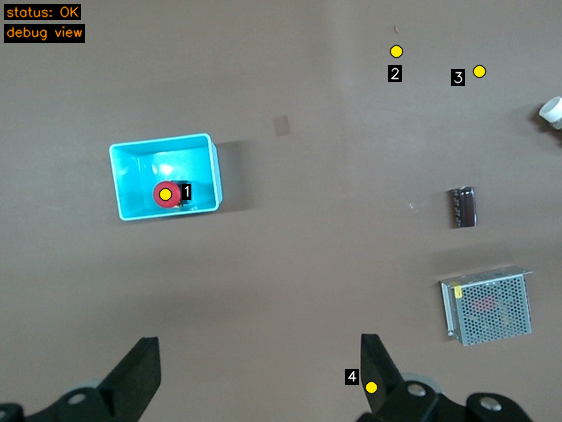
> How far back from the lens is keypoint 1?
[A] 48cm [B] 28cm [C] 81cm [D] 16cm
A
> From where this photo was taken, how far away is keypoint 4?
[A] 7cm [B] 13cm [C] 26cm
B
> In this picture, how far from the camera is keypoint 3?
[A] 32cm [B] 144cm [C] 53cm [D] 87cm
C
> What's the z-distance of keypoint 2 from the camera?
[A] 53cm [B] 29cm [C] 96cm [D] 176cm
A
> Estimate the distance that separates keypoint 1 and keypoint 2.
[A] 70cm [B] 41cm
B
